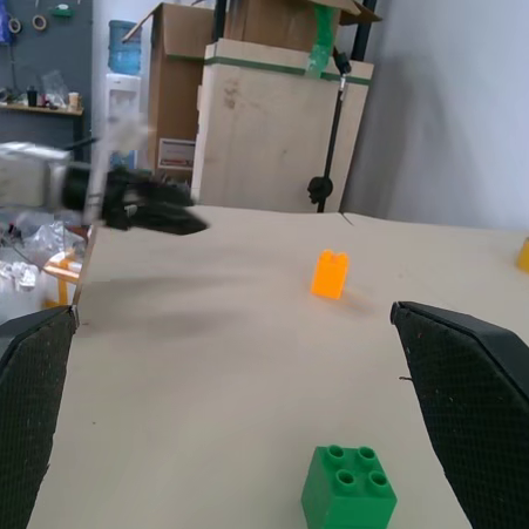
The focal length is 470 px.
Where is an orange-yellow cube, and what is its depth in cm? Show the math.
Position in the image: (331, 273)
Edge pixels: (325, 298), (335, 252)
Size in pixels = sqrt((335 - 325)^2 + (298 - 252)^2) = 47 px
Actual size: about 5.2 cm
Depth = focal length * actual size / size in pixels = 470 * 5.2 / 47 = 52.0 cm
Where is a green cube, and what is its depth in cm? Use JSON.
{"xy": [351, 497], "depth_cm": 20.5}
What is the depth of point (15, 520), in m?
0.07
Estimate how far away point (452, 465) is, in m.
0.08
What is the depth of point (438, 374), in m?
0.09
